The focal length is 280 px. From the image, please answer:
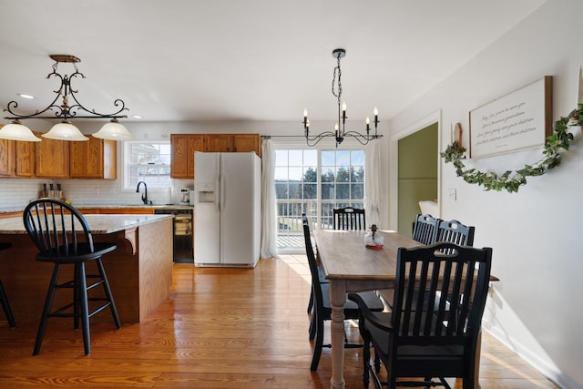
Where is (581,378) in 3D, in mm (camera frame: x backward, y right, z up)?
(-1596, 1647, -1045)

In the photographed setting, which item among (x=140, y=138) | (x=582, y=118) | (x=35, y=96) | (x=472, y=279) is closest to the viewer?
(x=472, y=279)

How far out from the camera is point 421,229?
2479mm

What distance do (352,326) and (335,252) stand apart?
0.89m

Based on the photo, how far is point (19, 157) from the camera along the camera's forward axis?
414 centimetres

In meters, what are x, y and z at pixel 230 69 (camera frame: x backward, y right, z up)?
(-2.83, -0.62, 1.26)

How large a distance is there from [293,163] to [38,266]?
3.53m

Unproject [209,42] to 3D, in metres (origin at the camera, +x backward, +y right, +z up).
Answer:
(-2.31, -0.68, 1.25)

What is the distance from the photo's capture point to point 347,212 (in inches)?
132

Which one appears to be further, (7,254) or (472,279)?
(7,254)

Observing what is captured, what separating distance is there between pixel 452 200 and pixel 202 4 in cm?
281

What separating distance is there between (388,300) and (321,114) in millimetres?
3071

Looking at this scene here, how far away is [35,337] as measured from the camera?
7.34 ft

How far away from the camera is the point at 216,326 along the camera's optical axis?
2410 millimetres

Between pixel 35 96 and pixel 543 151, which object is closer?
pixel 543 151

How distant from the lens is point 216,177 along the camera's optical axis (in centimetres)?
416

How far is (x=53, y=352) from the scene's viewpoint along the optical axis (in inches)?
80.4

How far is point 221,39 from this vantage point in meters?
2.27

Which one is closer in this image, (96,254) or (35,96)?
(96,254)

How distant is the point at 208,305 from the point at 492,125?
3.04 meters

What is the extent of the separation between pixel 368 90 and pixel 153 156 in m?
3.81

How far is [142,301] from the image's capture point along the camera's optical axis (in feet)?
8.35

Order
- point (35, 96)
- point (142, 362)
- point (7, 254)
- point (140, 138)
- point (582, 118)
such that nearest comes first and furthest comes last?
point (582, 118), point (142, 362), point (7, 254), point (35, 96), point (140, 138)
